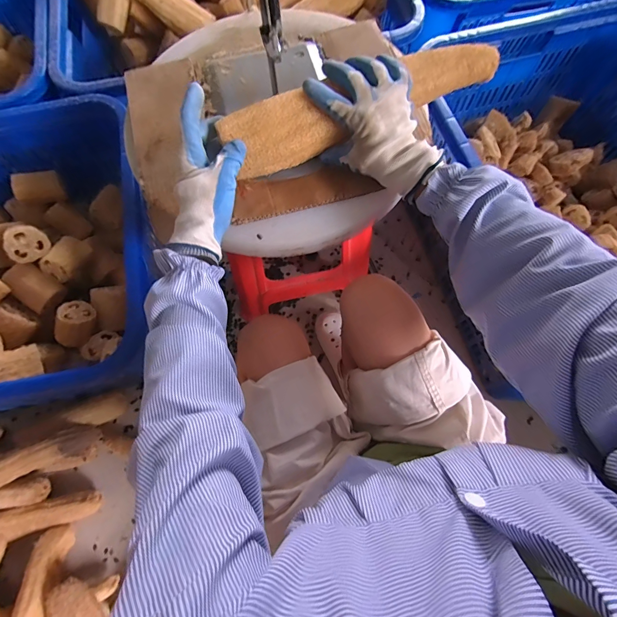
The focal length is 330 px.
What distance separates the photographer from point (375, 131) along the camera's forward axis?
0.390 m

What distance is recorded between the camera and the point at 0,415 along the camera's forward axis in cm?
86.1

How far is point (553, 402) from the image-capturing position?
0.974 feet

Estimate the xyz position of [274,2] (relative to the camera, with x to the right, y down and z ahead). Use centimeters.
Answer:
(-3.1, -28.2, 30.8)

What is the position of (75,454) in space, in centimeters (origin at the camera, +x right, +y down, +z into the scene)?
(-54.3, 34.0, 77.8)

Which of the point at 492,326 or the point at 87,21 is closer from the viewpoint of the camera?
the point at 492,326

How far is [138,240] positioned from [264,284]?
0.915 feet

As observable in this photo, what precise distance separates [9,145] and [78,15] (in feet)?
1.320

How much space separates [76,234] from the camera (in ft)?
2.640

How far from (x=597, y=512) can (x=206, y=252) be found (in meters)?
0.378

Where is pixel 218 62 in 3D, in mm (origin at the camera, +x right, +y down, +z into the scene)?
(-146, -400, 542)

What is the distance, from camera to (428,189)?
38.2cm

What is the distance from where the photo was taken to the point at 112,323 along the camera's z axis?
753 millimetres

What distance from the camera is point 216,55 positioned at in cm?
55.4

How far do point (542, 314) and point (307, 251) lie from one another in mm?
288

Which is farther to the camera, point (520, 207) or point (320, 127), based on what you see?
point (320, 127)

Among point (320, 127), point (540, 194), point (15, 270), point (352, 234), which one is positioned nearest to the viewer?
point (320, 127)

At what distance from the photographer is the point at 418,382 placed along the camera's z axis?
422mm

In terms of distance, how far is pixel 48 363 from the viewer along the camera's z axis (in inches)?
26.94

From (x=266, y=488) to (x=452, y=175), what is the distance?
432 mm

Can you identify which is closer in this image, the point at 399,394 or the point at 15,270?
the point at 399,394

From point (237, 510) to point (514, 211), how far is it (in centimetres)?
38.3

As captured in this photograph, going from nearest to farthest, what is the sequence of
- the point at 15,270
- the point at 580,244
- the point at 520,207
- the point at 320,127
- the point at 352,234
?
the point at 580,244 → the point at 520,207 → the point at 320,127 → the point at 352,234 → the point at 15,270
